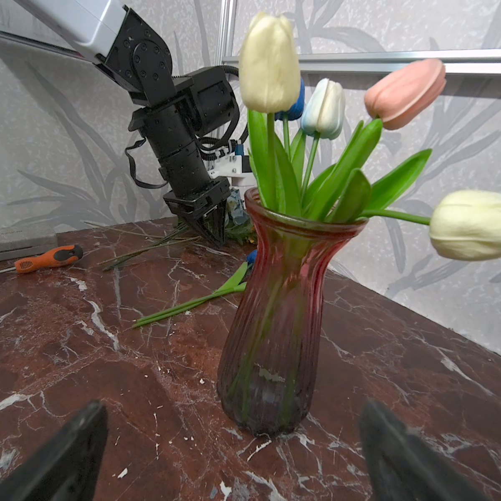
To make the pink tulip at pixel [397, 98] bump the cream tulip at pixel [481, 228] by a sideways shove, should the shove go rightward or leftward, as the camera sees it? rightward
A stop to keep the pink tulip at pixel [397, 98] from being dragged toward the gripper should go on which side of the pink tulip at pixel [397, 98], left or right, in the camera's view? left
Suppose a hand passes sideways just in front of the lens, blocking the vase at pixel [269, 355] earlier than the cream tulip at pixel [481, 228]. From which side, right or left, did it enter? left
